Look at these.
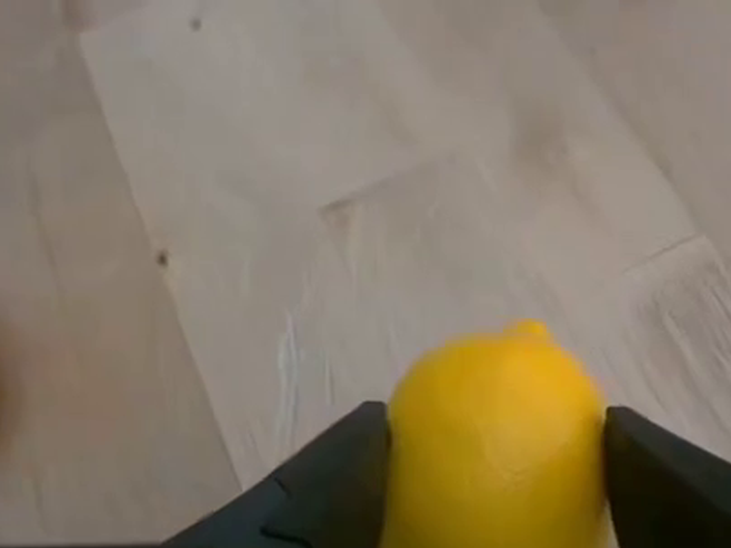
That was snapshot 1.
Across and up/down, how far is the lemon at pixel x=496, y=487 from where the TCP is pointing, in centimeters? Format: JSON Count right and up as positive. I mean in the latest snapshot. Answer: {"right_cm": -0.3, "up_cm": -0.2}
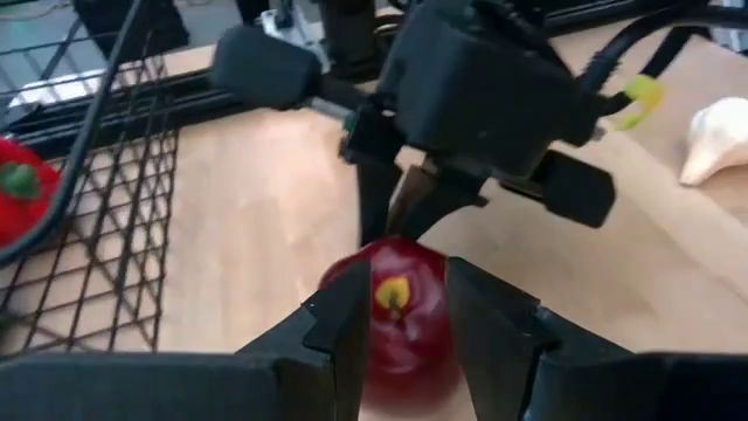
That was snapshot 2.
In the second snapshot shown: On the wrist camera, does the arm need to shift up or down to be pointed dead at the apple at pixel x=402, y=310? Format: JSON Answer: {"answer": "down"}
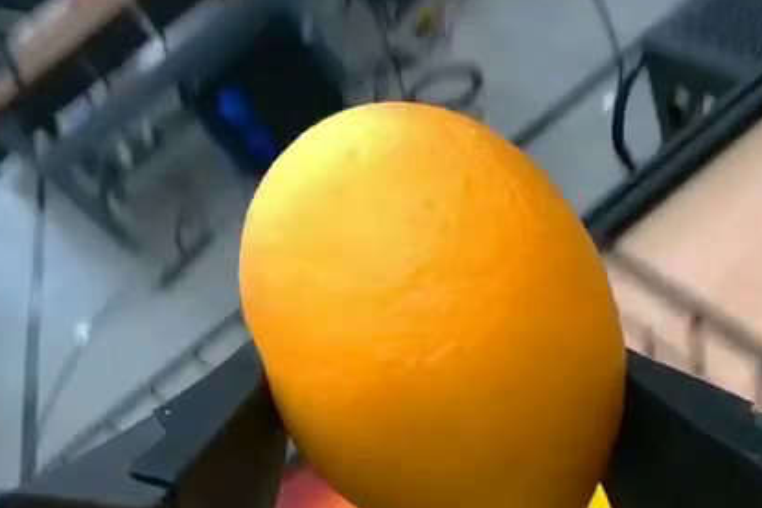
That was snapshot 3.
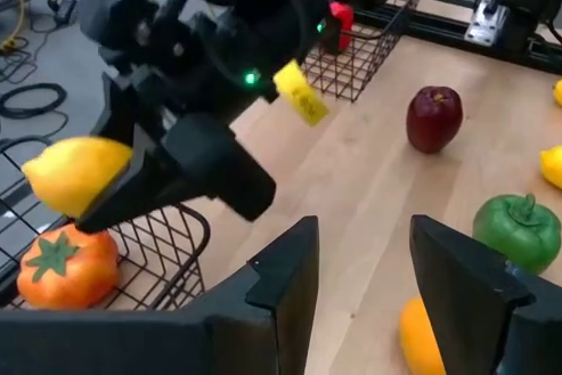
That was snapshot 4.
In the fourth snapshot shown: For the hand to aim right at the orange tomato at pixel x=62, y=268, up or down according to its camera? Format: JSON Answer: {"answer": "down"}
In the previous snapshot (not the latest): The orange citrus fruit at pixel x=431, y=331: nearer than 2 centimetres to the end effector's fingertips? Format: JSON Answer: {"answer": false}
